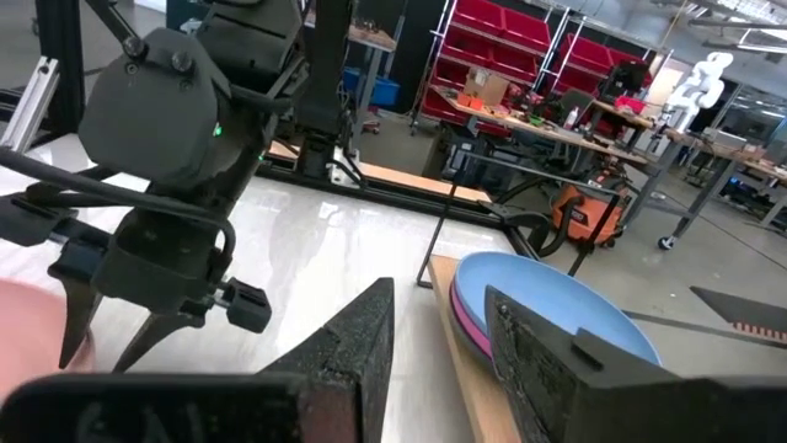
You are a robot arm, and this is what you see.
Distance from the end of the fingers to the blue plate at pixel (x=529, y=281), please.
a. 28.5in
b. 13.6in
b
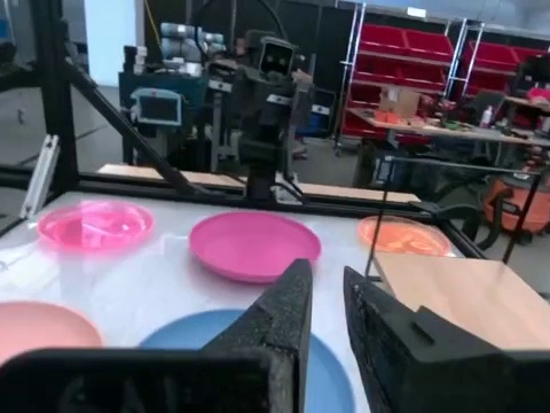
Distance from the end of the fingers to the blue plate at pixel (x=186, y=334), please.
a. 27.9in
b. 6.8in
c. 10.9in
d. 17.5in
c
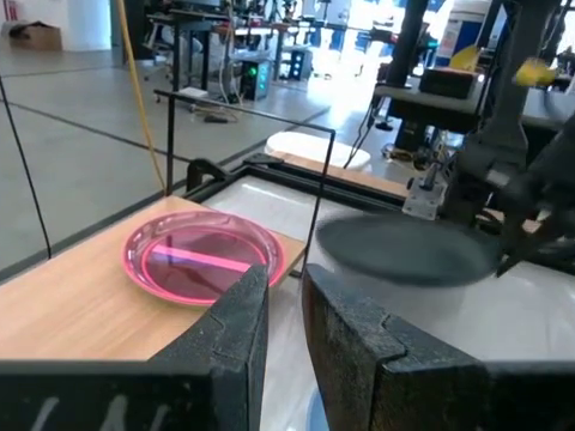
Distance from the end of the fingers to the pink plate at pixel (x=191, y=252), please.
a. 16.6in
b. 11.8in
b
